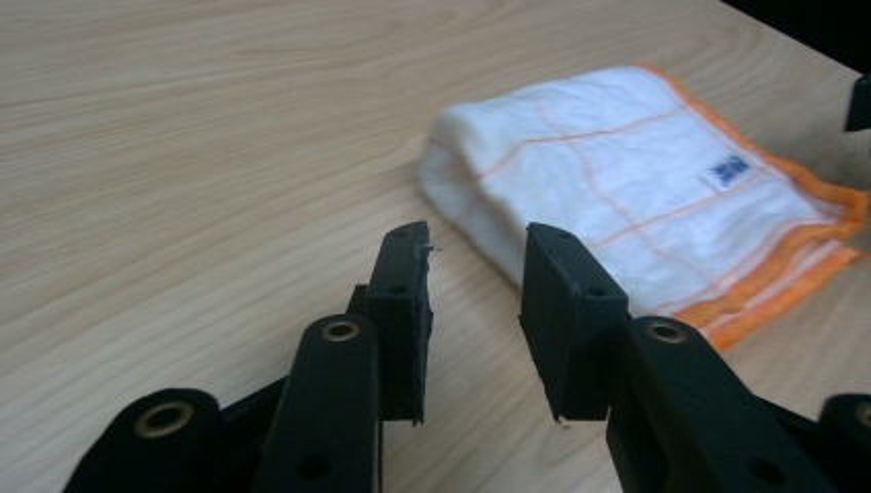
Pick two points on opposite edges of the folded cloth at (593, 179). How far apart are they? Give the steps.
Real size ≈ 16.1 cm
Endpoints: (432, 129), (849, 261)
Size in the image = sqrt((849 - 432)^2 + (261 - 129)^2) = 437 px
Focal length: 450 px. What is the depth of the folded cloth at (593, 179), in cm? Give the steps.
Distance from the camera = focal length * real size / size in the image = 450 * 16.1 / 437 = 16.6 cm
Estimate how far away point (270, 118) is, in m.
0.196
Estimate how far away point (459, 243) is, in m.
0.169
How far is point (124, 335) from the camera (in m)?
0.127
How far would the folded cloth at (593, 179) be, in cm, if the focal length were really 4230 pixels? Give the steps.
Distance from the camera = focal length * real size / size in the image = 4230 * 16.1 / 437 = 155.8 cm
